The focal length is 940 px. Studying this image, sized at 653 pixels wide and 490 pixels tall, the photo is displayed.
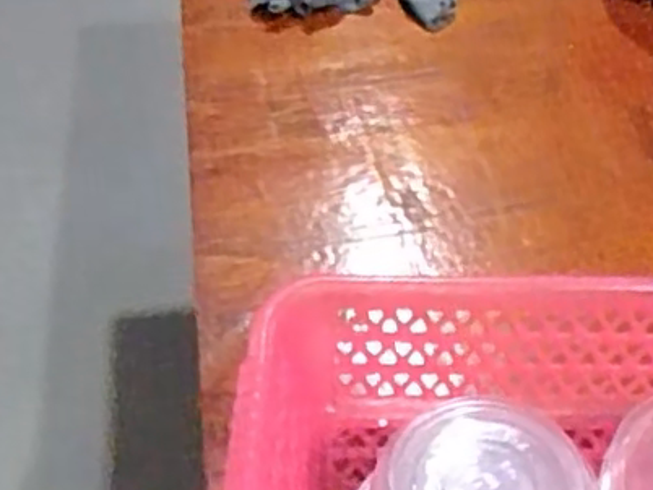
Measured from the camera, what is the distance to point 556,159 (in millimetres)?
640

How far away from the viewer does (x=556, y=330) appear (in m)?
0.470

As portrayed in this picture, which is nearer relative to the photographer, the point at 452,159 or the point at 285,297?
the point at 285,297

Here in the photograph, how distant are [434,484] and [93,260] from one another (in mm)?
1836

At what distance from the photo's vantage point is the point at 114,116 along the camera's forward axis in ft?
6.579

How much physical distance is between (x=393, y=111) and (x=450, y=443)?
0.365 m

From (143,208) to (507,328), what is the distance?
1.640m

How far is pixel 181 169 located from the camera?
2.079 m

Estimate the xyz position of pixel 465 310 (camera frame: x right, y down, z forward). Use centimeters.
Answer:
(7.0, 3.2, 47.0)

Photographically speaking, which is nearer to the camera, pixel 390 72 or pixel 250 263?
pixel 250 263

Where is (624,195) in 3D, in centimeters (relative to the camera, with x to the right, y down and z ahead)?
(20.0, -3.3, 61.7)

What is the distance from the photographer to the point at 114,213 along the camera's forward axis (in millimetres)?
2072

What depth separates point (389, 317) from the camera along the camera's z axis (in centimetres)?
47.0

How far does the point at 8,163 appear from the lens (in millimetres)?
2089

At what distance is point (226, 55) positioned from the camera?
0.740m

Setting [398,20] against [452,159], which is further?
[398,20]

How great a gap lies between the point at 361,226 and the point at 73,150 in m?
1.610

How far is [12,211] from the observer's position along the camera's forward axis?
210.1 cm

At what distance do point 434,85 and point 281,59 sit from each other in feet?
0.399

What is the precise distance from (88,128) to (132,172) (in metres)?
0.136

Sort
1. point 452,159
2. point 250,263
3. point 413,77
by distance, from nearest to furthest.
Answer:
point 250,263
point 452,159
point 413,77

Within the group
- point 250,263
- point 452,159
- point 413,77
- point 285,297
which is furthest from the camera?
point 413,77

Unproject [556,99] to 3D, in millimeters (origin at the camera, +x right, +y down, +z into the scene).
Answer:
(175, -111, 701)
